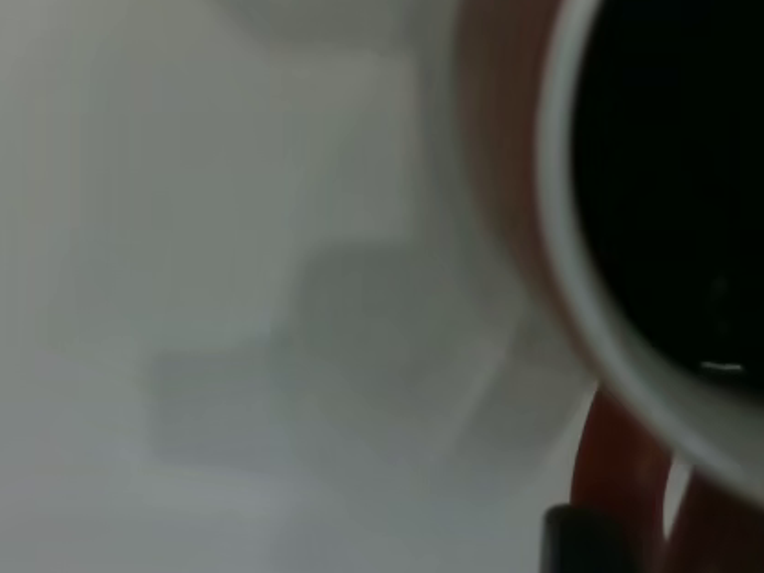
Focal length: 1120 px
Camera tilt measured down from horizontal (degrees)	74
